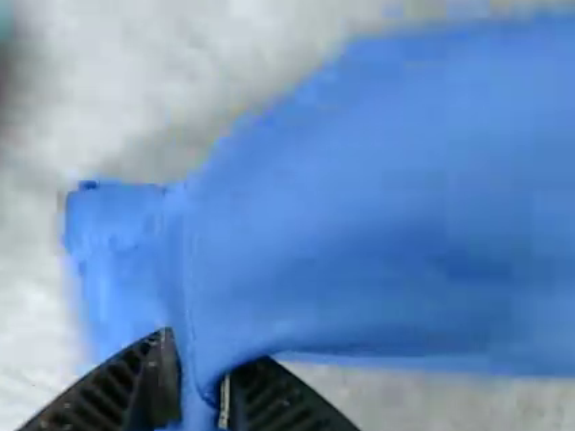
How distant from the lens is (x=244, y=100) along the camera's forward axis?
0.17 m

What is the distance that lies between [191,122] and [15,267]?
7.0cm

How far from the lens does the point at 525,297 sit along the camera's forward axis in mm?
192

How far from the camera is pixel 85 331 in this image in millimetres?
186

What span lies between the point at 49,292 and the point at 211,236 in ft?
0.19

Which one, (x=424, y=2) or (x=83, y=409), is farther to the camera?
(x=424, y=2)

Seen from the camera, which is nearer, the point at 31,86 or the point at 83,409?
the point at 83,409

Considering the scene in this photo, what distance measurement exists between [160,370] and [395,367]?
0.11 metres

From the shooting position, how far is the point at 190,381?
122mm

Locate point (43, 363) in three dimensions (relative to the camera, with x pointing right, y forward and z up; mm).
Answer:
(-78, 190, -48)

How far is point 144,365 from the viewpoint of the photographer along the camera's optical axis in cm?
11.5

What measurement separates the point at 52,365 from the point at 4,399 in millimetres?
21

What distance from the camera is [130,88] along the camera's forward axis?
167 millimetres

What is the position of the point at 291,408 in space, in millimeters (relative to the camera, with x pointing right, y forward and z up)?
(1, 103, -32)

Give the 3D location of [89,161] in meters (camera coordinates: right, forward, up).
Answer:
(-0.056, 0.172, 0.015)

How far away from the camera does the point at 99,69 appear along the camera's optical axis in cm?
16.5

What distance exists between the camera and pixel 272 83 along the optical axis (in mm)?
171

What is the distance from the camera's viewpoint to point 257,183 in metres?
0.17

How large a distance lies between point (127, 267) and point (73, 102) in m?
0.05

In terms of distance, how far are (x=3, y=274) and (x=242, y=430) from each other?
11.3 centimetres

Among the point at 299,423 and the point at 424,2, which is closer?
the point at 299,423
